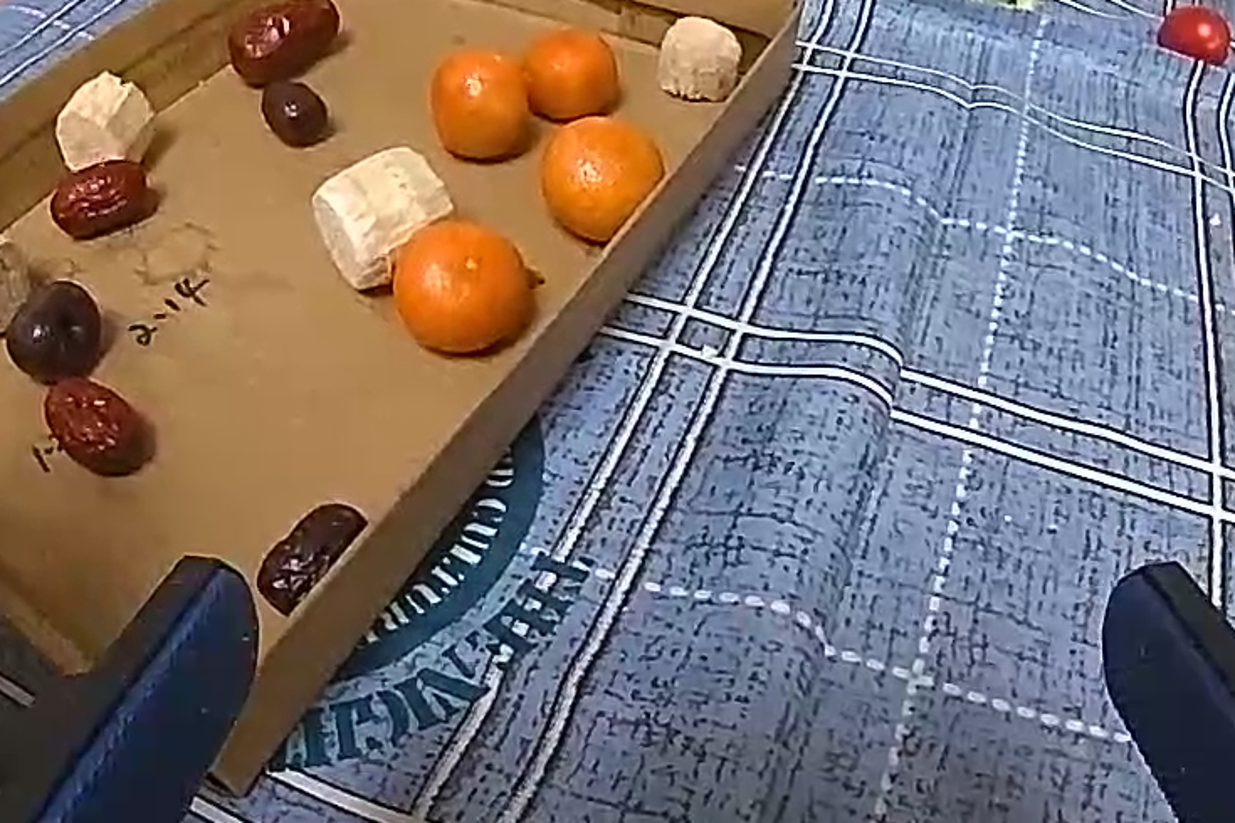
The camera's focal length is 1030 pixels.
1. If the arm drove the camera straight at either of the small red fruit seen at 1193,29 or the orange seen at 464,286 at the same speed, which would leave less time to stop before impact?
The orange
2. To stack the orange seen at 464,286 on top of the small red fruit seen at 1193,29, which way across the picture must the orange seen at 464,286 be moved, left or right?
Right
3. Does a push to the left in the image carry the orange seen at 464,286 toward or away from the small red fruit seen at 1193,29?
Away from
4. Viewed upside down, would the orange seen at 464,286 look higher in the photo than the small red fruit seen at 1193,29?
Yes
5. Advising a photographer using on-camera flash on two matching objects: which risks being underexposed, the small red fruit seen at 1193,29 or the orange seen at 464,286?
The small red fruit
